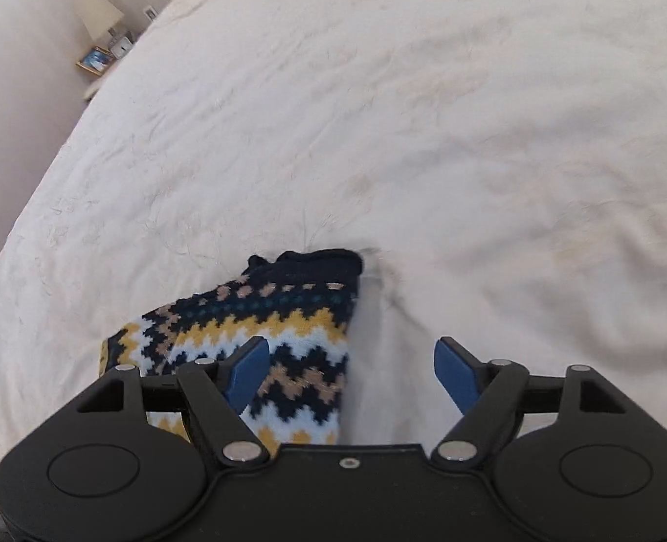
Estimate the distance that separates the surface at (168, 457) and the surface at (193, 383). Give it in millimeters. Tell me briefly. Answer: ~31 millimetres
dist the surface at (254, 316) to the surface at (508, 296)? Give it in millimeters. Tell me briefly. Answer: Roughly 143 millimetres.
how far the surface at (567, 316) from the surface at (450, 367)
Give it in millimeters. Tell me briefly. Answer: Around 90 millimetres, point to point.
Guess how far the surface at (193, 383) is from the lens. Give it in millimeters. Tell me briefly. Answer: About 84 millimetres from the camera.
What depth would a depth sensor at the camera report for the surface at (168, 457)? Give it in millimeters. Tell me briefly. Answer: The depth is 53 millimetres.
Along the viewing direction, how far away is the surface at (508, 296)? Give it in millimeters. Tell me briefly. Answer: 172 millimetres or so.
